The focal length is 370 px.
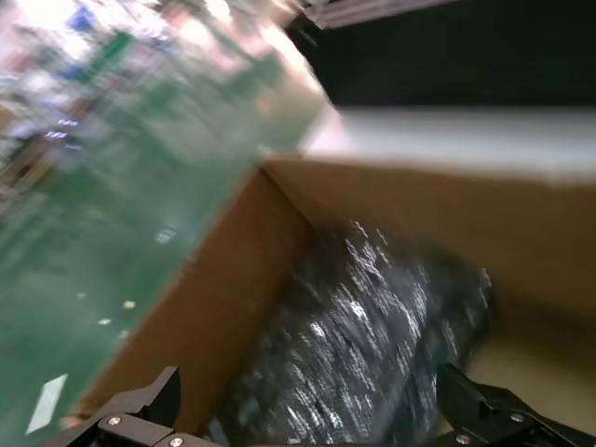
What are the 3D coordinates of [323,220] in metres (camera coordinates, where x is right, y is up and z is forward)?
(0.026, 0.001, 0.345)

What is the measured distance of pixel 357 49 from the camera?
17.93 inches

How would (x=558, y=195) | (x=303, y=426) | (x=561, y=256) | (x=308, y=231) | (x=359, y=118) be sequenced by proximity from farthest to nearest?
(x=359, y=118) → (x=308, y=231) → (x=303, y=426) → (x=561, y=256) → (x=558, y=195)

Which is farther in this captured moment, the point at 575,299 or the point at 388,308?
the point at 388,308

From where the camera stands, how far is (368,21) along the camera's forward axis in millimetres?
410

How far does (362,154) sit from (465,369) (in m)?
0.308

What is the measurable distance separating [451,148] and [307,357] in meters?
0.282

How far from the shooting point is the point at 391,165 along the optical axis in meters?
0.219

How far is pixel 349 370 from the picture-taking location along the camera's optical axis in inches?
11.15

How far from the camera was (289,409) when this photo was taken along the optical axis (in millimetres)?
291

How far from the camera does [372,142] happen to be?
0.504 metres

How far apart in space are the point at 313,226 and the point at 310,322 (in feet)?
0.316

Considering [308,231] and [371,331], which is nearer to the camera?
[371,331]

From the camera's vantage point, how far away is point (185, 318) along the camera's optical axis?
0.290 m

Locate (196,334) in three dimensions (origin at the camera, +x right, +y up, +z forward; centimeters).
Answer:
(-8.2, -9.3, 29.9)

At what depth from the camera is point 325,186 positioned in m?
0.288

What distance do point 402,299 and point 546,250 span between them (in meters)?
0.111

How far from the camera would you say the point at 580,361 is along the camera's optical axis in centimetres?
23.9

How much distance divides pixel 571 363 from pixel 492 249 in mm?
95

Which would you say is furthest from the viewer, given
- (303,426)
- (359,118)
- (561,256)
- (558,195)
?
(359,118)

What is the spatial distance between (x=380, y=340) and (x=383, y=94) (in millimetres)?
347

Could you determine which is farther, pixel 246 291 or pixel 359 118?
pixel 359 118

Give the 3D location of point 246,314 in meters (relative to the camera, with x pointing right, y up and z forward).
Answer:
(-0.044, -0.083, 0.330)
